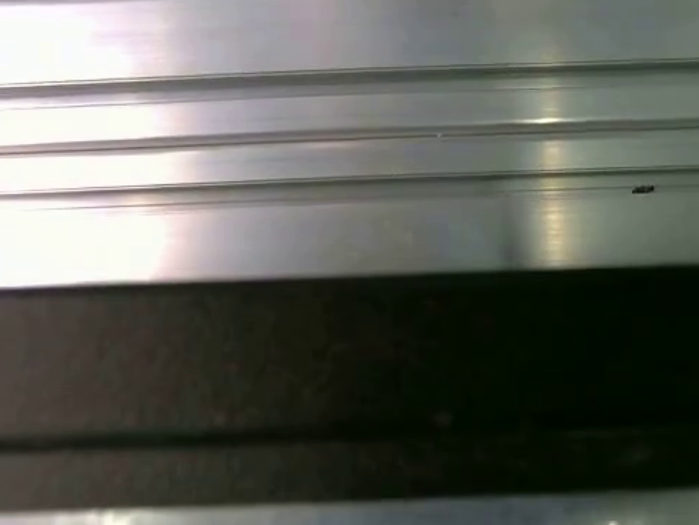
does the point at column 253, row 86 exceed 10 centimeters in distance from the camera Yes.
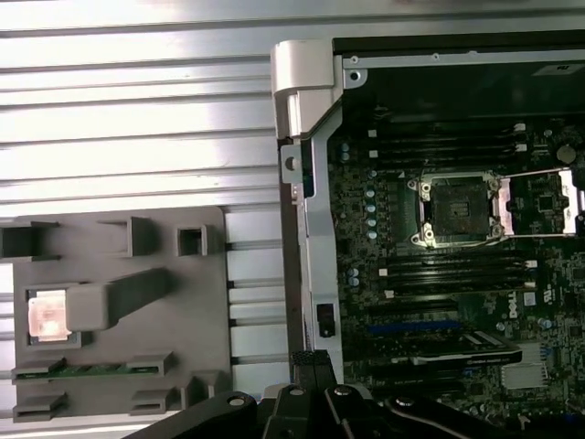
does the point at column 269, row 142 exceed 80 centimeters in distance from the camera No.
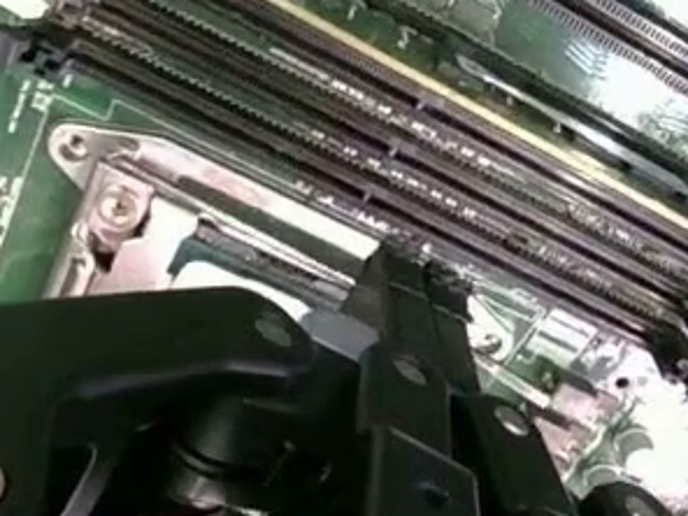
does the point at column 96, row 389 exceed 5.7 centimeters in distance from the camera Yes.
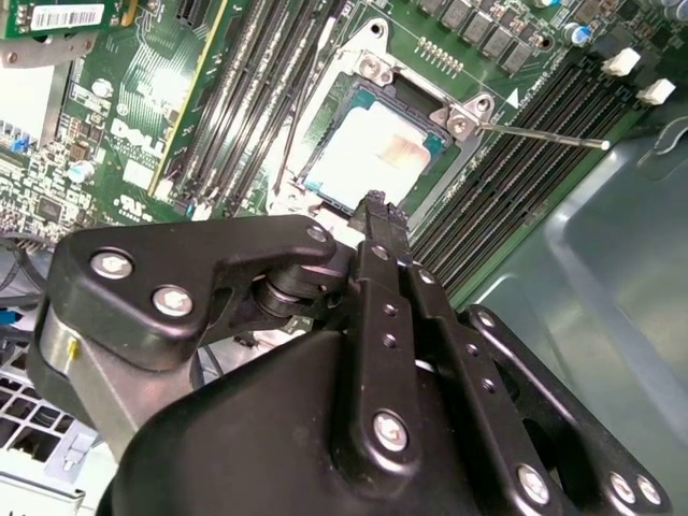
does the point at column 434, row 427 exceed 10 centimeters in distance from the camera No.
